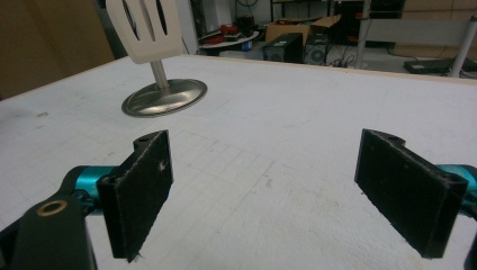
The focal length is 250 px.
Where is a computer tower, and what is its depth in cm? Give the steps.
Location: (316, 41)
Opposite edges: (304, 50), (326, 50)
Size in the image = 326 - 304 = 22 px
Actual size ≈ 15.1 cm
Depth = focal length · actual size / size in the image = 250 · 15.1 / 22 = 171.6 cm
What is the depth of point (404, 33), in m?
1.57
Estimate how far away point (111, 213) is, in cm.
6.4
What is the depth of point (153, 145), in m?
0.08
